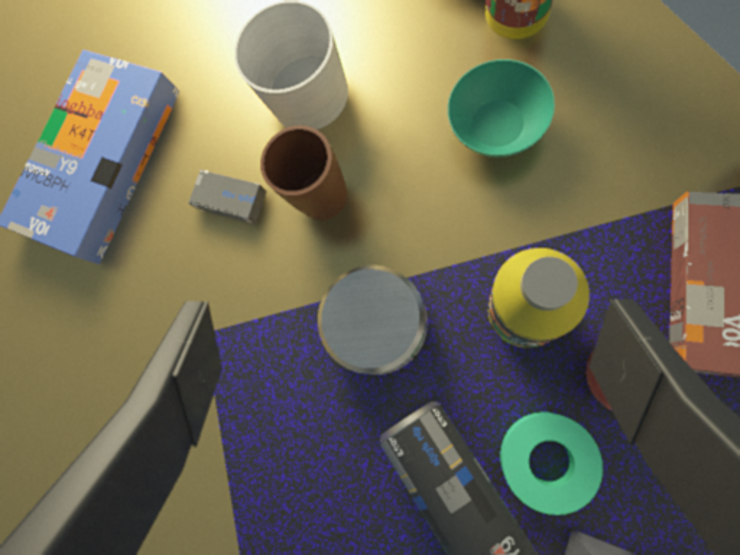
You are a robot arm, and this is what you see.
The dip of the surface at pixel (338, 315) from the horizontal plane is 0°.
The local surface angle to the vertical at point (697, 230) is 90°.
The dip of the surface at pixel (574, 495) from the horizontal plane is 0°.
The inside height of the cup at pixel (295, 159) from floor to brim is 7.4 centimeters.
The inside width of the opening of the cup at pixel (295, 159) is 5.1 centimeters.
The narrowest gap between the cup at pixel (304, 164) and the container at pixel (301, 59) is 3.4 centimeters.
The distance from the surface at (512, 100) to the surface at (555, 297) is 22.1 centimeters.
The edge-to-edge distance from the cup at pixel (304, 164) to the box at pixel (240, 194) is 2.9 centimeters.
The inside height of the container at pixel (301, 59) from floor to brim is 6.9 centimeters.
